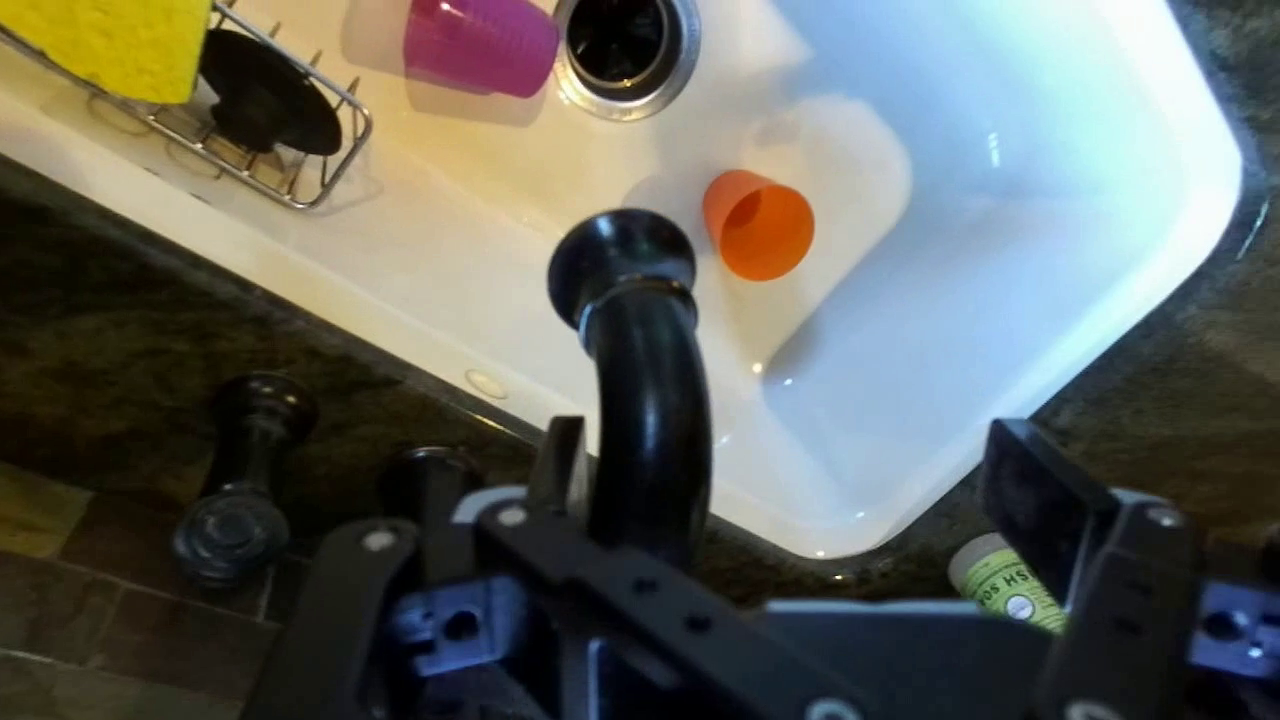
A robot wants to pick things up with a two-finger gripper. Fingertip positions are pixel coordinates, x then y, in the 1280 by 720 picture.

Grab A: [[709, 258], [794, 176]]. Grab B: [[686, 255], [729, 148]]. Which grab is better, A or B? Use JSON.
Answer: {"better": "A", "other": "slips"}

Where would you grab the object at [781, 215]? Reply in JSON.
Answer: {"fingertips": [[715, 266], [800, 181]]}

